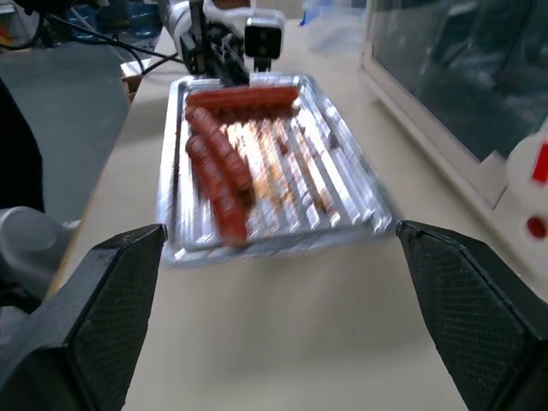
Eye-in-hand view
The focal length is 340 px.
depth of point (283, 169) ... 26.7 cm
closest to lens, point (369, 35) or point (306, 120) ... point (306, 120)
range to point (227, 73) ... 34.9 cm
